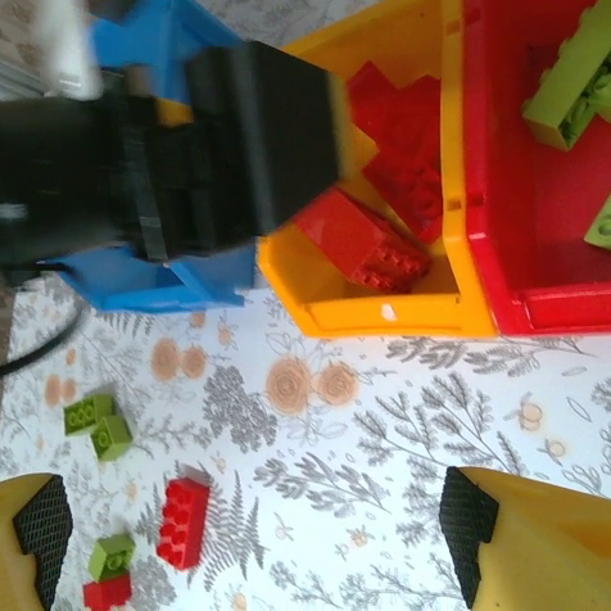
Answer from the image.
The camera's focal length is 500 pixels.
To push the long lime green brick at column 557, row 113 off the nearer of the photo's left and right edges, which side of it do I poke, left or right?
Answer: left
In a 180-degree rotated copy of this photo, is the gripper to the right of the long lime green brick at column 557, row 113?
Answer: yes
